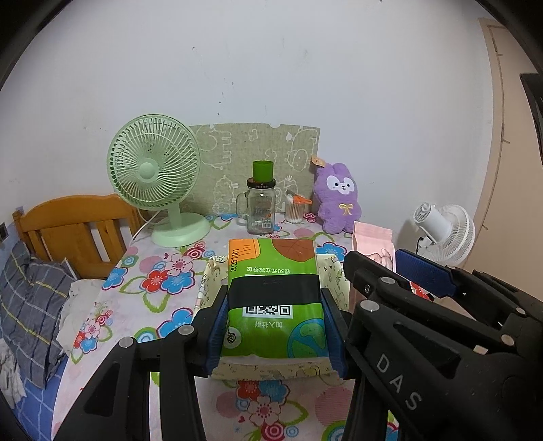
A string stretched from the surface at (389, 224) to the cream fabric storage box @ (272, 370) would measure 78.9 cm.
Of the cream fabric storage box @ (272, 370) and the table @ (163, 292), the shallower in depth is the cream fabric storage box.
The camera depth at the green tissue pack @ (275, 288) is 10.2 cm.
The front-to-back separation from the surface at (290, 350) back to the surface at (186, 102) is 38.4 cm.
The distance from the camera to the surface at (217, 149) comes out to 56.1 cm.
